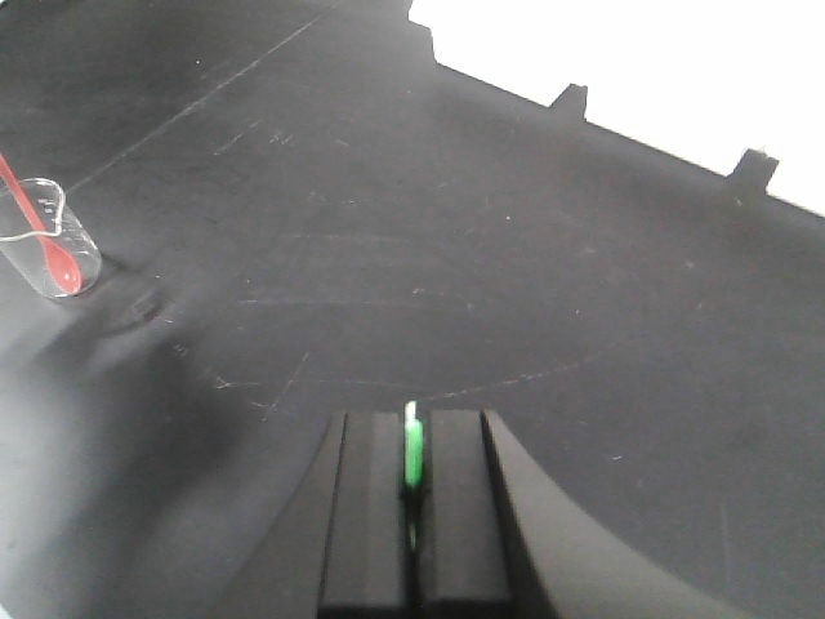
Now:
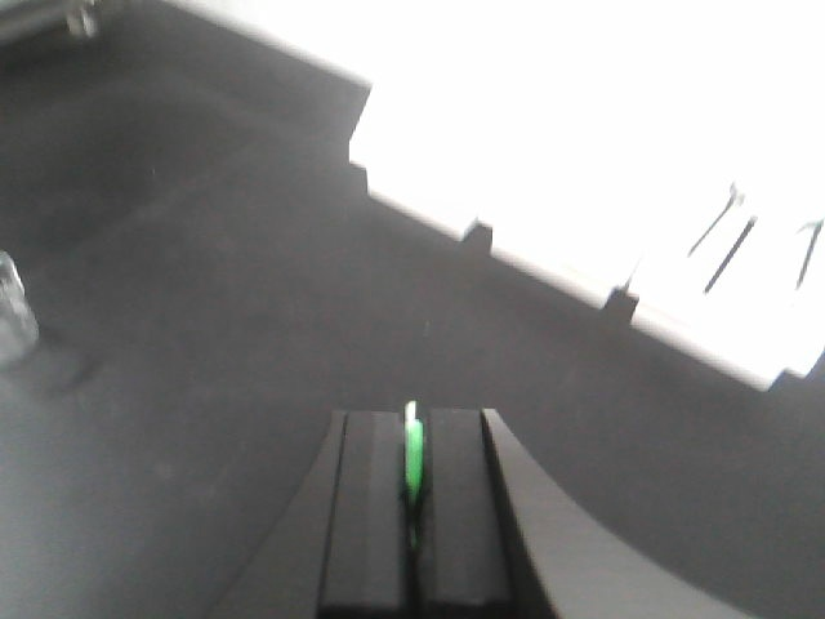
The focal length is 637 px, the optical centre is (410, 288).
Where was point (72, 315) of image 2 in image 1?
[121, 224]
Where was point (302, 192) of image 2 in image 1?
[359, 67]
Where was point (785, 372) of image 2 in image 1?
out of view
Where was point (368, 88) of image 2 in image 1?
out of view
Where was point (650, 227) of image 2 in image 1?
[798, 61]
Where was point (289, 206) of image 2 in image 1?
[345, 85]
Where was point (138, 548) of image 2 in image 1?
[201, 472]
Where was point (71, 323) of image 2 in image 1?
[121, 233]
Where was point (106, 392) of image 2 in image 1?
[160, 306]
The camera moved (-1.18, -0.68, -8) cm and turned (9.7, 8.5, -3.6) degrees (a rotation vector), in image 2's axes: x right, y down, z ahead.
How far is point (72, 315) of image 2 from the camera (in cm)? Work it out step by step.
Same point in image 1: (121, 224)
Lens distortion: small
Without the rotation = (121, 224) rotated by (-9.7, -8.5, 3.6) degrees = (1, 309)
Disparity in x = 1 - 72 = -71 px
Pixels from centre = 1 - 410 = -409 px
Depth = (focal length * move right - pixels from centre * move ahead) / disparity = (637 * (-1.18) - (-409) * (-8)) / (-71) = (-751.66 - 3272) / (-71) = -4023.66 / (-71) = 56.7 cm
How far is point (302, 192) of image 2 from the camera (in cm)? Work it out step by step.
Same point in image 1: (359, 67)
Lens distortion: small
Without the rotation = (359, 67) rotated by (-9.7, -8.5, 3.6) degrees = (277, 173)
Disparity in x = 277 - 302 = -25 px
Pixels from centre = 277 - 410 = -133 px
Depth = (focal length * move right - pixels from centre * move ahead) / disparity = (637 * (-1.18) - (-133) * (-8)) / (-25) = (-751.66 - 1064) / (-25) = -1815.66 / (-25) = 72.6 cm
